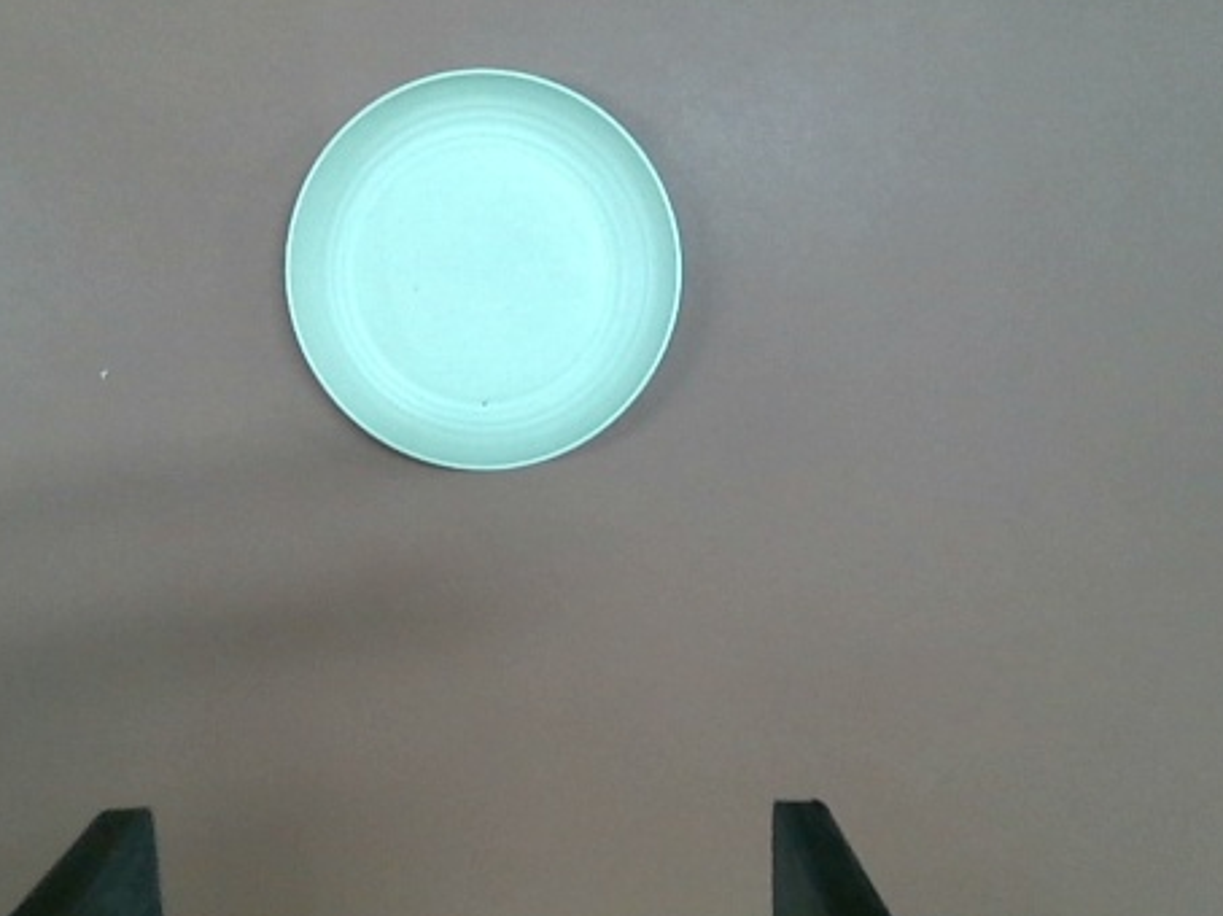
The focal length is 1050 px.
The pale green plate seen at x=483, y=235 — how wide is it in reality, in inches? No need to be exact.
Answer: roughly 9 in
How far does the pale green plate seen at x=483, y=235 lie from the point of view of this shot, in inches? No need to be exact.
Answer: About 24 in.
